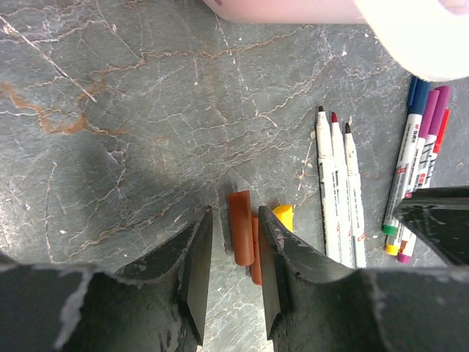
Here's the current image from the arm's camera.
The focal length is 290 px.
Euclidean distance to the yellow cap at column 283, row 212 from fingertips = 3.3 cm.
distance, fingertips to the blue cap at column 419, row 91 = 18.5 cm.
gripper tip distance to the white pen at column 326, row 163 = 7.2 cm.
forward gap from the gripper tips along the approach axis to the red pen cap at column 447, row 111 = 11.4 cm.
